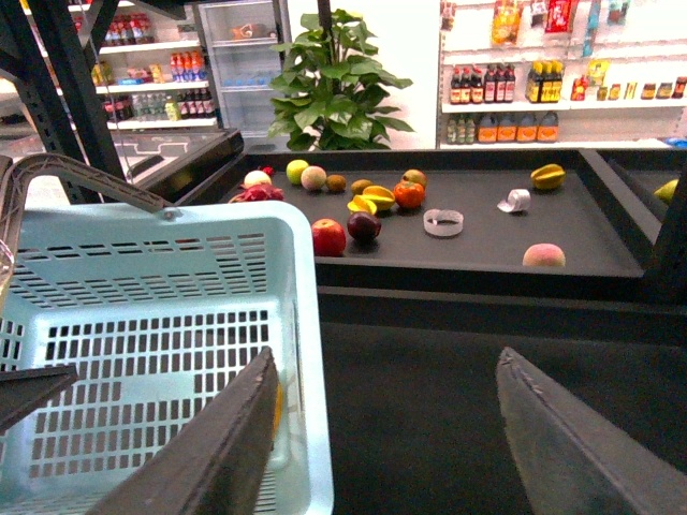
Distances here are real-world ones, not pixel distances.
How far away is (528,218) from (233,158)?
107.5cm

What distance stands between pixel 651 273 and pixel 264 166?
4.225 ft

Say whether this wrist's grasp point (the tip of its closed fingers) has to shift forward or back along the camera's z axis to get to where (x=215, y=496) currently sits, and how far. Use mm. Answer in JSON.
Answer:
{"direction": "back", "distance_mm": 32}

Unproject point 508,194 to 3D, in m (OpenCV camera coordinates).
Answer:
(0.480, -0.199, 1.247)

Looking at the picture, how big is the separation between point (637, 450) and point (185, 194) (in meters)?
1.39

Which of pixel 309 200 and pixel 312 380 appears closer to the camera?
pixel 312 380

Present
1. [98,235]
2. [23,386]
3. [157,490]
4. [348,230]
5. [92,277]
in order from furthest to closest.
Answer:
1. [348,230]
2. [92,277]
3. [98,235]
4. [23,386]
5. [157,490]

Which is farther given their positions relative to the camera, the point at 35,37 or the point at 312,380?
the point at 35,37

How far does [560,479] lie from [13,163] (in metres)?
0.34

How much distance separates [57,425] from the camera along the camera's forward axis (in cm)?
49.3

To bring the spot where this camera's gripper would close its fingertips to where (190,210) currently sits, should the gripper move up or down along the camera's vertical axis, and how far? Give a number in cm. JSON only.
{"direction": "up", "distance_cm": 7.1}

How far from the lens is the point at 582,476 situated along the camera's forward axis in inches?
2.62

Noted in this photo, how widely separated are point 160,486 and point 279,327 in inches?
19.35

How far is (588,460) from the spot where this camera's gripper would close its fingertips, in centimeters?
4.7

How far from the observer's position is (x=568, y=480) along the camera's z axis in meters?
0.07

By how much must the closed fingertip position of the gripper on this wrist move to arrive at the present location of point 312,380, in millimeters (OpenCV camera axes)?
(-33, 74, 250)

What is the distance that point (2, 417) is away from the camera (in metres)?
0.23

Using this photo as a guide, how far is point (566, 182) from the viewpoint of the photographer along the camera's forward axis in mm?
1286

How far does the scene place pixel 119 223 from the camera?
388mm

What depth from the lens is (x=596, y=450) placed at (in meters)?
0.07

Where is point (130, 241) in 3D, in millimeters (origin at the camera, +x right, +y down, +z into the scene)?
(-207, -20, 412)

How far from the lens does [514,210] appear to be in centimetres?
115.3

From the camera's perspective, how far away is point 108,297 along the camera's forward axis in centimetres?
51.5

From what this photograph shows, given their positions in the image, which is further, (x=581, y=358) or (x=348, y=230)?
(x=348, y=230)

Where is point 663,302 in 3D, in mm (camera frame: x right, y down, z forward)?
(542, 67, 717)

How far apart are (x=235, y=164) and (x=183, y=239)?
1.21 m

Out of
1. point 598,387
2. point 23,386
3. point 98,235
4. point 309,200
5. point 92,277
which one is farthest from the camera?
point 309,200
